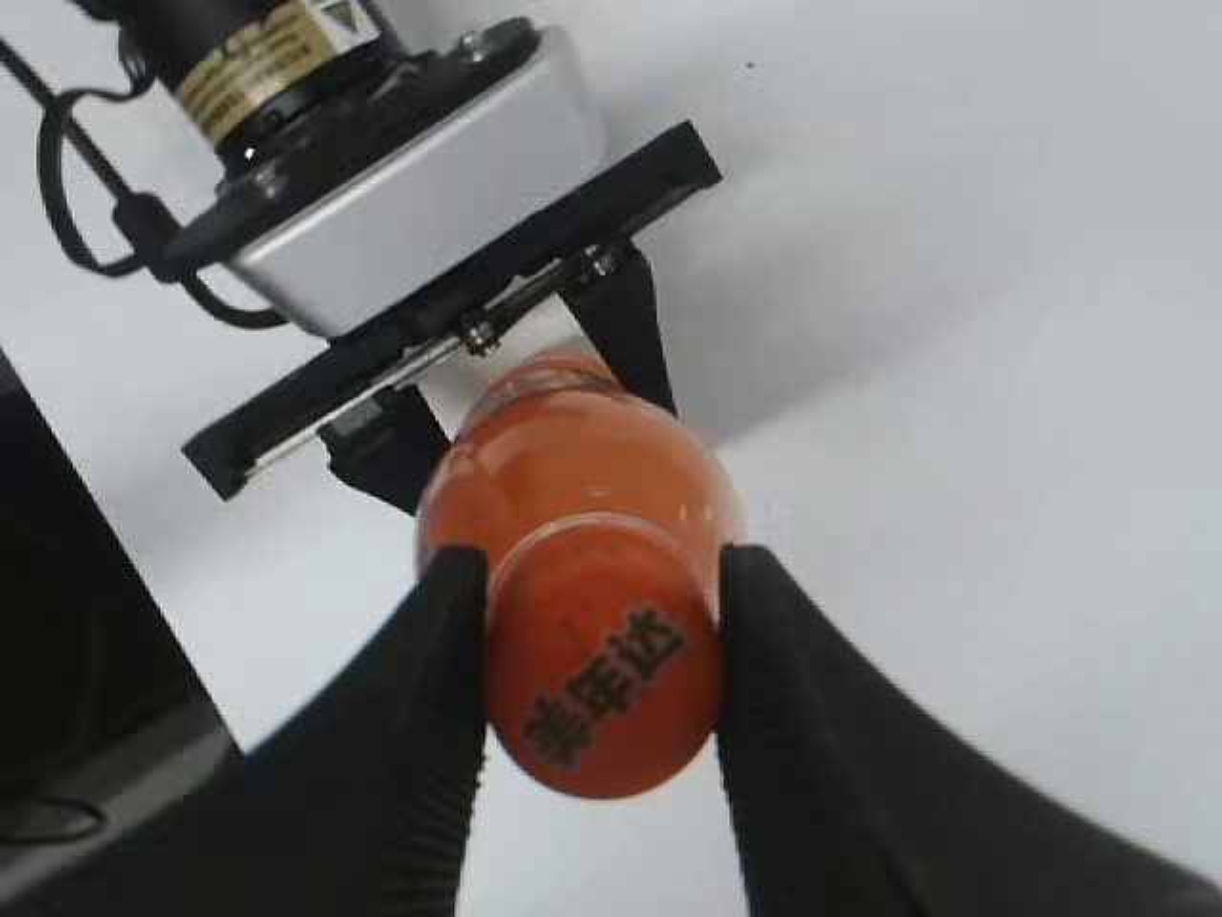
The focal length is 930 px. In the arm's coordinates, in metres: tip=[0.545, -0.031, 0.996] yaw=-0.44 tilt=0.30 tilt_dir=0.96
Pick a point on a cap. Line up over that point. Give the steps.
Cap: pixel (604, 679)
Spot straight below the gripper: (606, 619)
Offset right in the image ≈ -0.001 m
Offset up in the image ≈ -0.002 m
Image right, in the arm's axes = (cos(yaw), sin(yaw)) = (cos(-0.44), sin(-0.44)) = (0.905, -0.426)
Image up, in the arm's axes = (-sin(yaw), cos(yaw)) = (0.426, 0.905)
Move = offset right × image right + offset up × image up = -0.001 × (0.905, -0.426) + (-0.002) × (0.426, 0.905) = (-0.002, -0.001) m
Goal = tip + move = (0.545, -0.031) + (-0.002, -0.001) = (0.543, -0.032) m
Distance to move = √((-0.002)² + (-0.001)²) = 0.002 m
Lined up already (within 0.02 m)? 0.002 < 0.02, so yes
